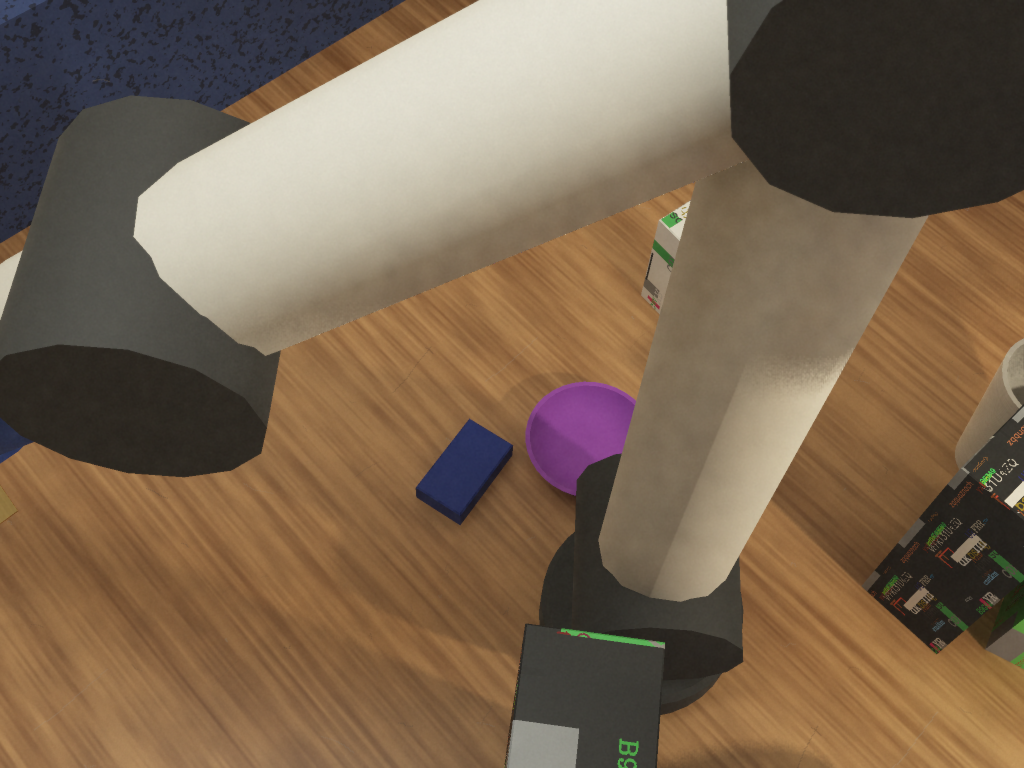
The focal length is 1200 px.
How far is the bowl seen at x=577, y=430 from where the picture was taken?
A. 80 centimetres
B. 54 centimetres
A. 80 centimetres
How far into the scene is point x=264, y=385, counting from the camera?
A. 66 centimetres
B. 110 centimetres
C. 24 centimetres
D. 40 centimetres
D. 40 centimetres
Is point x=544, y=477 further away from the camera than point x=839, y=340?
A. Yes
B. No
A. Yes
